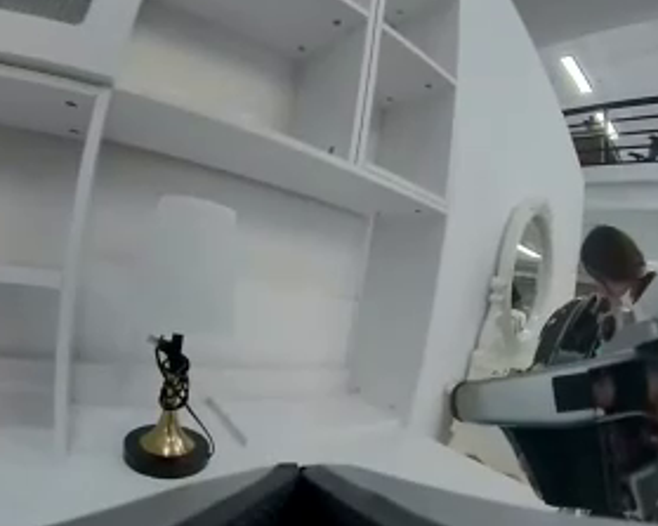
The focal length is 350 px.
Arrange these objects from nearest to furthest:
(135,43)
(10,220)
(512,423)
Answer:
(512,423) < (10,220) < (135,43)

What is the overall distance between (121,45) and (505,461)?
4.866 ft

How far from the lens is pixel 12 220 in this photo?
489mm

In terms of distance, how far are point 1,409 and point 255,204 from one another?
633mm

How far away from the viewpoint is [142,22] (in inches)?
23.23

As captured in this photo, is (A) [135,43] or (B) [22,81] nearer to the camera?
(B) [22,81]

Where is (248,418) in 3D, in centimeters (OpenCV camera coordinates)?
(-15.9, 31.1, 65.6)

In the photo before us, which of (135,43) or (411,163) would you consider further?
(411,163)

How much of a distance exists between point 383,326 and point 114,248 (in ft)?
2.11

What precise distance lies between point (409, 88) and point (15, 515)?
3.568ft

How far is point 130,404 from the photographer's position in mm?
595

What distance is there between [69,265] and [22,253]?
10.25 inches

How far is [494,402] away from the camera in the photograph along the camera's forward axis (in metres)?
0.20

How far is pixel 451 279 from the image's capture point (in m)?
1.24

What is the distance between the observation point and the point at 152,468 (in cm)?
40.5

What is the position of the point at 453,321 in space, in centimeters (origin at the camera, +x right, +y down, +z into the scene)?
(46.3, 21.2, 127.2)

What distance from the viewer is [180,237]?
0.44 metres

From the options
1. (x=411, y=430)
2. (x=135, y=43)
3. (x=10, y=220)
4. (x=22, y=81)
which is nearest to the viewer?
(x=22, y=81)

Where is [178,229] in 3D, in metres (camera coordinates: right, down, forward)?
(-0.194, -0.045, 0.436)

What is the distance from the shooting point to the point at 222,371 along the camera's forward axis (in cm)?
72.0

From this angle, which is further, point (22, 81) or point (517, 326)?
point (517, 326)

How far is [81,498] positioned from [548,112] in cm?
241.1

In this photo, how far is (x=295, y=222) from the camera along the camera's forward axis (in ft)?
2.75
